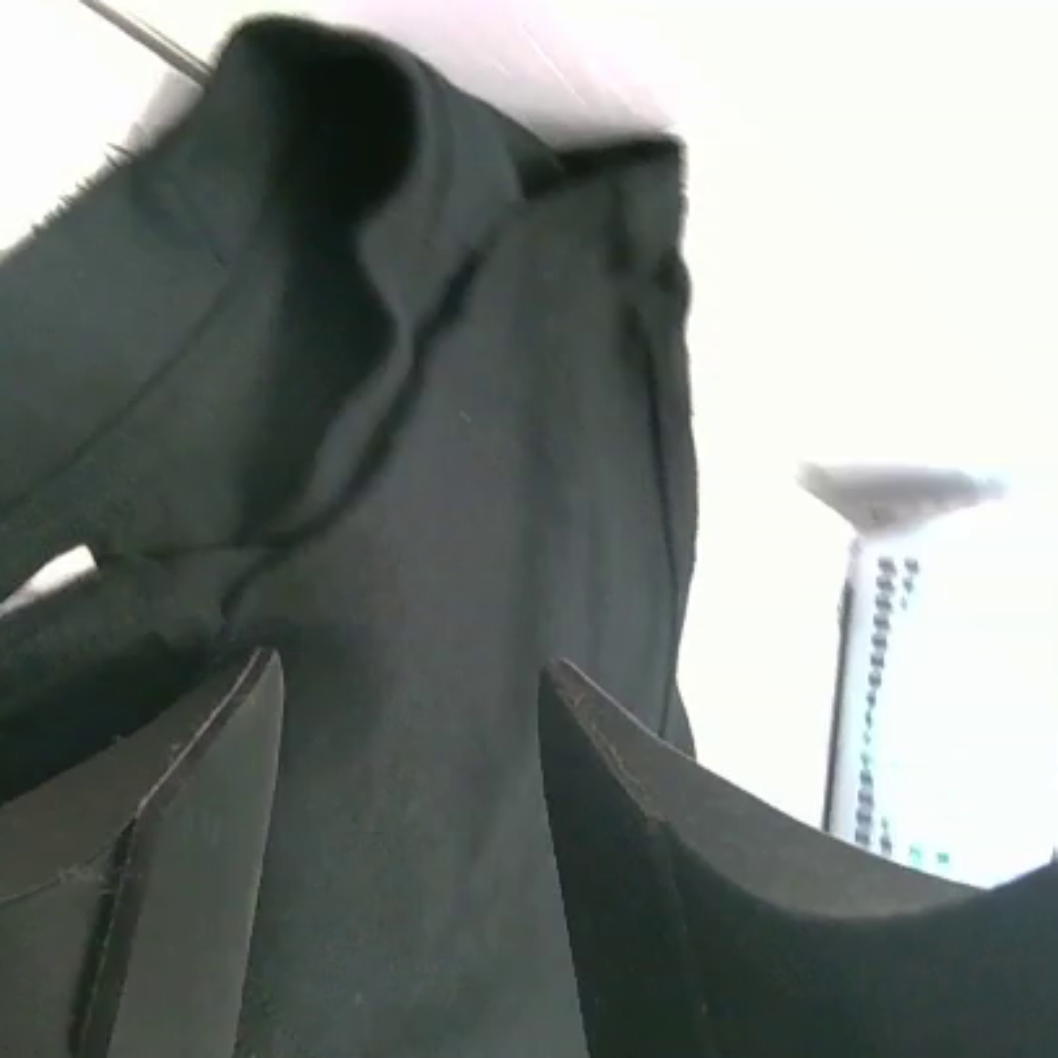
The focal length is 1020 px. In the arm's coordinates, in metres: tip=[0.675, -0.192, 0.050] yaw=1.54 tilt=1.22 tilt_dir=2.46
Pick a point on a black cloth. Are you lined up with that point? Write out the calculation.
Black cloth: at (339, 373)
Going straight down, the gripper lands at: (309, 664)
Offset right in the picture ≈ 0.008 m
Offset up in the picture ≈ 0.045 m
Picture right, in the arm's axes = (cos(yaw), sin(yaw)) = (cos(1.54), sin(1.54)) = (0.031, 1.000)
Picture up, in the arm's axes = (-sin(yaw), cos(yaw)) = (-1.000, 0.031)
Move = offset right · picture right + offset up · picture up = 0.008 · (0.031, 1.000) + 0.045 · (-1.000, 0.031) = (-0.045, 0.009) m
Target = tip + move = (0.675, -0.192) + (-0.045, 0.009) = (0.630, -0.183) m
Distance to move = √((-0.045)² + 0.009²) = 0.046 m
Lined up (within 0.02 m)? 0.046 ≥ 0.02, so no
